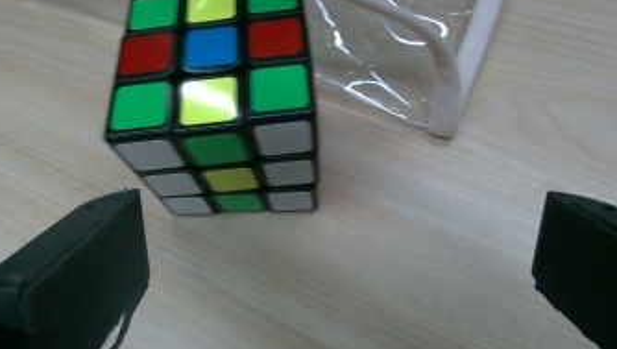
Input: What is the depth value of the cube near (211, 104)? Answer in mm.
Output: 105 mm
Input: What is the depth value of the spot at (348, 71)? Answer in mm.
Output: 180 mm
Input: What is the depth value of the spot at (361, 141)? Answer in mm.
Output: 163 mm
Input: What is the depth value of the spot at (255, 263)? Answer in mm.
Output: 142 mm
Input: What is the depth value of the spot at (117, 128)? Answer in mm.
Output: 103 mm
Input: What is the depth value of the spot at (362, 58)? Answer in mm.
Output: 184 mm
